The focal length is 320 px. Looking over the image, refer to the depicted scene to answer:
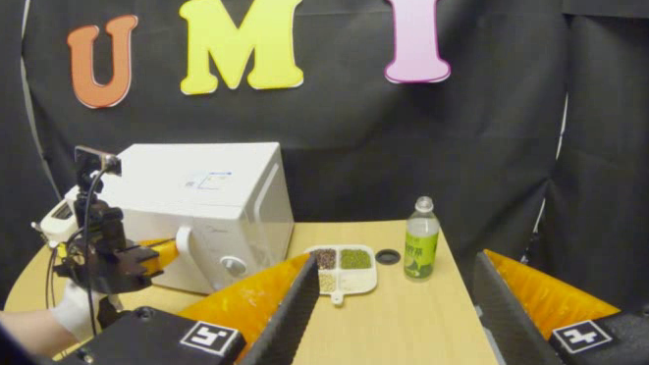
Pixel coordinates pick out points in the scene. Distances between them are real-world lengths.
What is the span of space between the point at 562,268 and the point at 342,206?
0.735 metres

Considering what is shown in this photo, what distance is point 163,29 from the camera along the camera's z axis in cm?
68.8

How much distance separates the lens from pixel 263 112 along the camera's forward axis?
2.596 ft

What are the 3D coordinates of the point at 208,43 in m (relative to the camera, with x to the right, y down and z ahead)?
(-0.325, -0.394, 0.714)

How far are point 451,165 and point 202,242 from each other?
650 mm

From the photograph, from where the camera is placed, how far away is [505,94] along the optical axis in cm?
67.3

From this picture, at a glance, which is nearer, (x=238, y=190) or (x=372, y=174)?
(x=238, y=190)

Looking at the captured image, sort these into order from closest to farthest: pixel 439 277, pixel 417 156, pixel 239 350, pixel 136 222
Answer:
pixel 239 350 < pixel 136 222 < pixel 439 277 < pixel 417 156

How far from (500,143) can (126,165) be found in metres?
0.946

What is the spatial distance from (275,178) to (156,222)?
0.268 metres

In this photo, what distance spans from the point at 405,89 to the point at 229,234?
1.791 feet

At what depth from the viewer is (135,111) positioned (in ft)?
2.604

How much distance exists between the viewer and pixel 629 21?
0.332 m

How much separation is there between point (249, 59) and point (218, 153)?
0.294 meters

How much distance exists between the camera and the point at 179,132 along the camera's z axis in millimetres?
845

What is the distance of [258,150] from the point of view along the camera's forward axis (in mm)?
663

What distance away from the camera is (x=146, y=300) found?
56.6cm

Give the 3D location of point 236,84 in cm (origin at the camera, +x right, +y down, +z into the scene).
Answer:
(-24.2, -27.8, 76.5)

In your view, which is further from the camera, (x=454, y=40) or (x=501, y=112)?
(x=501, y=112)

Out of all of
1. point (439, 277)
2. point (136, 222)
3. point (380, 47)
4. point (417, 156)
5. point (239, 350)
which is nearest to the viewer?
point (239, 350)

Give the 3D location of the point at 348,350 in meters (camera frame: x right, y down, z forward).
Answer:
(0.023, 0.327, 0.462)

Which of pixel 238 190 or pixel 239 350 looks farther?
pixel 238 190

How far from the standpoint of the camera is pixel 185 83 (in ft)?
2.529
